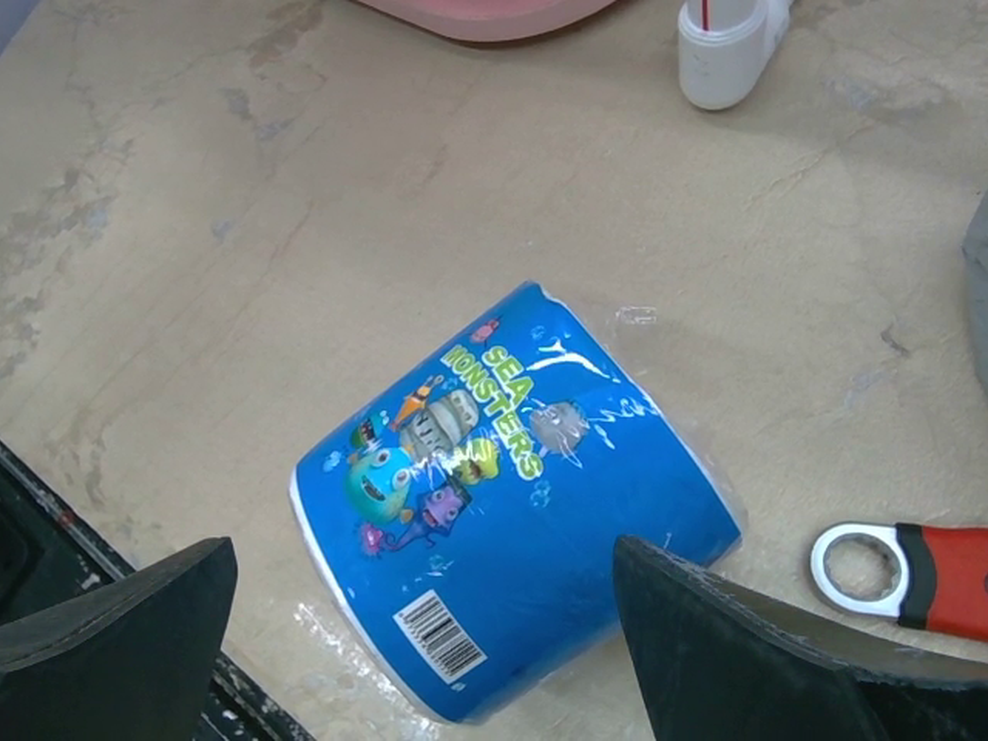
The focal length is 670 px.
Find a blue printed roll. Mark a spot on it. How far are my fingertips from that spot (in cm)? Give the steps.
Where the fingertips would meet: at (418, 544), depth ≈ 14.6 cm
Blue printed roll: at (468, 494), depth ≈ 18.1 cm
Forward = object depth − fingertip depth = 18.1 − 14.6 = 3.5 cm
Right of the fingertips ≈ 1.3 cm
Down from the fingertips ≈ -0.5 cm
Straight-line distance = √(forward² + right² + down²) = √(3.5² + 1.3² + (-0.5)²) = 3.8 cm
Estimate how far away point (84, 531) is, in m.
0.366
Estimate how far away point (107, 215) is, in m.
0.443
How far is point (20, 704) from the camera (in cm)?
6.8
